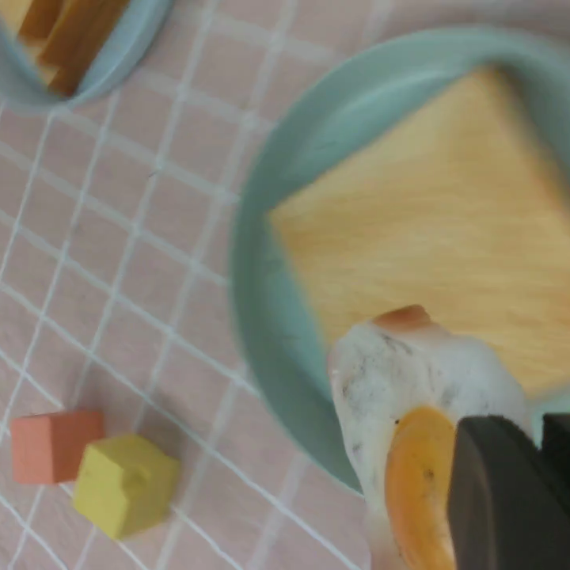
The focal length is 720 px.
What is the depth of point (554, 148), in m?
0.27
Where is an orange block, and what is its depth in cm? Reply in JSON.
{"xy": [51, 436], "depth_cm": 37.7}
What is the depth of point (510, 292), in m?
0.26
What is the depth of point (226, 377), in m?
0.36
